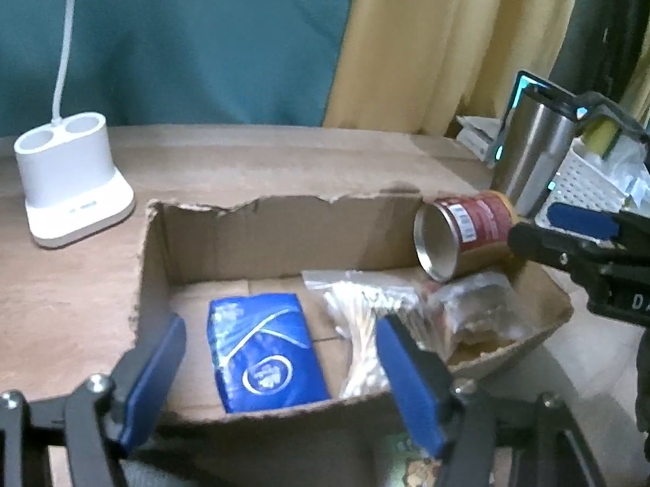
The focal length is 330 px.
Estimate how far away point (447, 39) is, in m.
0.364
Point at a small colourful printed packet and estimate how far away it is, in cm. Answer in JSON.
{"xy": [406, 479], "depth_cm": 11.7}
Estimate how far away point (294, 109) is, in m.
0.436
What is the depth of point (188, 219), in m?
0.187
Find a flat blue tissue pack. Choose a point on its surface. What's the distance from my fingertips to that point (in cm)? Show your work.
Where the fingertips would meet: at (278, 323), depth ≈ 13.1 cm
Flat blue tissue pack: at (267, 351), depth ≈ 16.4 cm
Forward = object depth − fingertip depth = 16.4 − 13.1 = 3.3 cm
Right of the fingertips ≈ -0.6 cm
Down from the fingertips ≈ 2.4 cm
Total distance = √(forward² + right² + down²) = √(3.3² + (-0.6)² + 2.4²) = 4.1 cm
